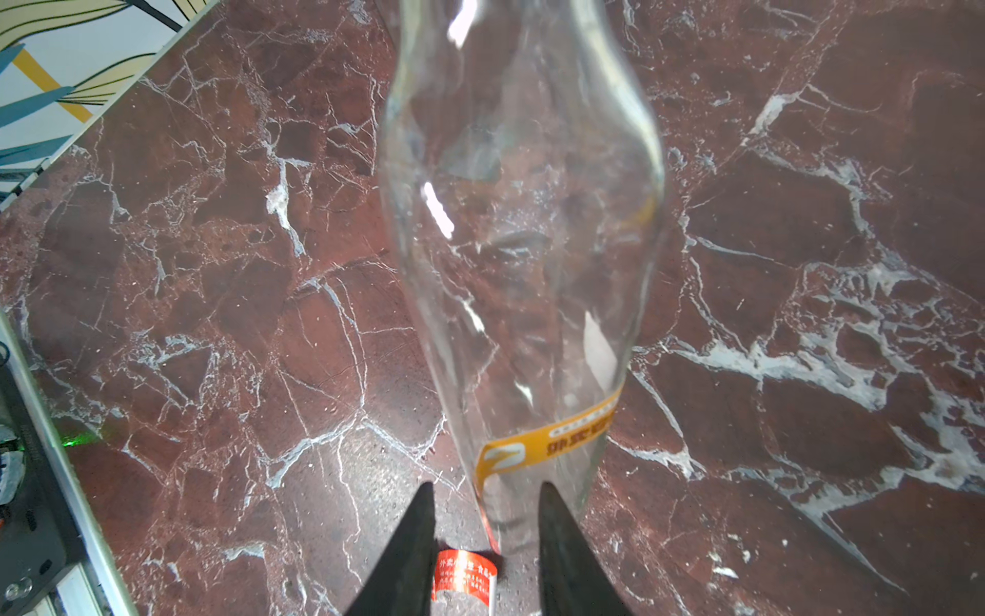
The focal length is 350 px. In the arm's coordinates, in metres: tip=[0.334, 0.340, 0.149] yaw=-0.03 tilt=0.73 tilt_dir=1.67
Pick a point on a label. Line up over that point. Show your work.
Label: pixel (467, 572)
Spot straight below the gripper: (510, 445)
Error right in the image ≈ -0.028 m
Error up in the image ≈ -0.070 m
Image right, in the arm's axes = (cos(yaw), sin(yaw)) = (cos(-0.03), sin(-0.03)) = (1.000, -0.030)
Image up, in the arm's axes = (-sin(yaw), cos(yaw)) = (0.030, 1.000)
Move = error right × image right + error up × image up = -0.028 × (1.000, -0.030) + (-0.070) × (0.030, 1.000) = (-0.030, -0.069) m
Goal = tip + move = (0.334, 0.340) + (-0.030, -0.069) = (0.304, 0.271) m
Length of the move = √((-0.030)² + (-0.069)²) = 0.075 m
Lined up to begin with (within 0.02 m)? 0.075 ≥ 0.02, so no
